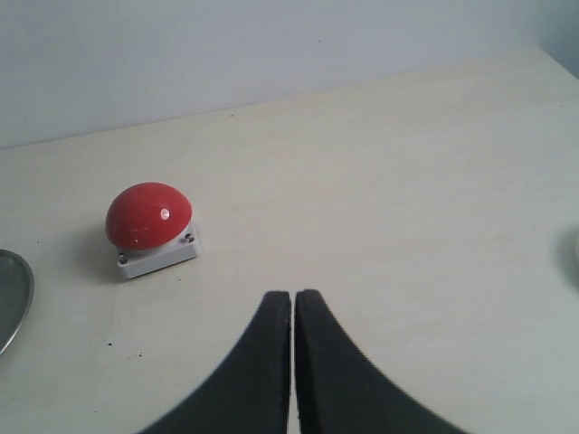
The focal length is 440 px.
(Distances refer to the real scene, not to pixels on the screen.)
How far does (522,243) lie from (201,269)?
0.319 metres

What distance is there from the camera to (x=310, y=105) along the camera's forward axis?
0.675 metres

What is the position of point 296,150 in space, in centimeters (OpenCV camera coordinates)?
(1.1, -6.6, 59.7)

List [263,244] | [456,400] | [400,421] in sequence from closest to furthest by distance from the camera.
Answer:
[400,421]
[456,400]
[263,244]

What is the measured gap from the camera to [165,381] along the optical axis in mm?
383

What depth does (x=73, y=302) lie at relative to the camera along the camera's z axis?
1.513 feet

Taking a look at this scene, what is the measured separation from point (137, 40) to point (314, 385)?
0.636 meters

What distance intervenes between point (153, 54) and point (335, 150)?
294mm

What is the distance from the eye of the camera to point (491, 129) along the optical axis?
567mm

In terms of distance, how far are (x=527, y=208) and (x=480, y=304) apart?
135 millimetres

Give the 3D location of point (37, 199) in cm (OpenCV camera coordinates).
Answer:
(-33.5, 0.0, 60.2)

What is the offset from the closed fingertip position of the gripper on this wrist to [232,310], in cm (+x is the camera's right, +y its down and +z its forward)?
(-5.4, 7.2, 30.4)

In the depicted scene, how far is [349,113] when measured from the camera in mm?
643

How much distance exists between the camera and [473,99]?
2.037 ft

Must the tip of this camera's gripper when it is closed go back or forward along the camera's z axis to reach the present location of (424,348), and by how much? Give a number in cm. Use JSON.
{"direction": "forward", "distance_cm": 24.7}

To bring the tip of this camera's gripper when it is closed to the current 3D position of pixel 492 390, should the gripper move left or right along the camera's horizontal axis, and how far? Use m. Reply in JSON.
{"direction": "right", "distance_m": 0.151}

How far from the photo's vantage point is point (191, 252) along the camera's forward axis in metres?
0.472

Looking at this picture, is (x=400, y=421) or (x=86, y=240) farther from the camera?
(x=86, y=240)

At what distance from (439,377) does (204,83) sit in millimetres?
513

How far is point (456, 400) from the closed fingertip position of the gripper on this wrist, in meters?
0.273

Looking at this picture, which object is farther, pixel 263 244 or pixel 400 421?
pixel 263 244

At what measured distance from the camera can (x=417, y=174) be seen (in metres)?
0.525

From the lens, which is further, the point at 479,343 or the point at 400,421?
the point at 479,343

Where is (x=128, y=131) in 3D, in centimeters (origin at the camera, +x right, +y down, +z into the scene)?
(-24.7, -10.6, 69.6)

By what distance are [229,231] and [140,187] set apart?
4.20 inches

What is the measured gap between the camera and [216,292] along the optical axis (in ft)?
1.455

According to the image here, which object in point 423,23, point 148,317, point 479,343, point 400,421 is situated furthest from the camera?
point 423,23
